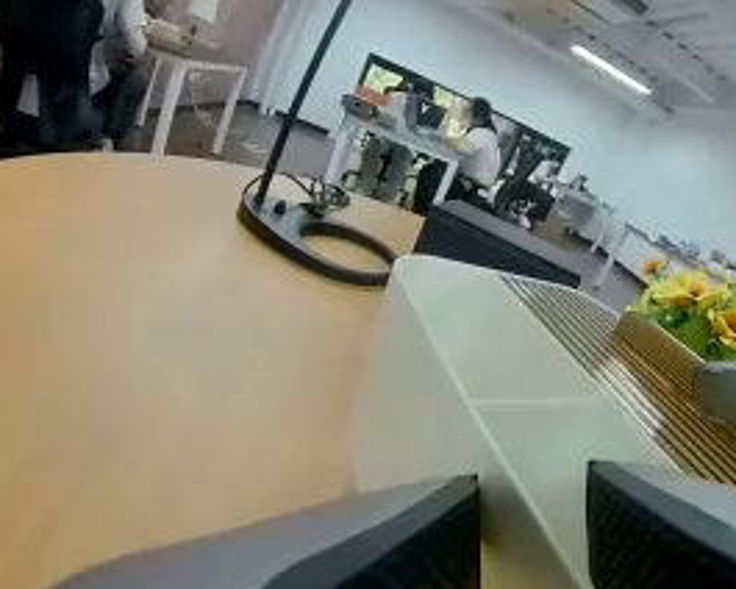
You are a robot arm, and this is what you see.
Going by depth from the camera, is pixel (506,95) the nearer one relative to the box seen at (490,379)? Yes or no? no
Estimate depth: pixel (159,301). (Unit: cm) 36.1 cm, roughly.
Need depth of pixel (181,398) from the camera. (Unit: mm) Close to 282 mm.
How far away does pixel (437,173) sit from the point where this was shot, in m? 2.920 m or so.
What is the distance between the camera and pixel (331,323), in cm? The camera is 41.2 cm from pixel (331,323).
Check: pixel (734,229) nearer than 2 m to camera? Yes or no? no
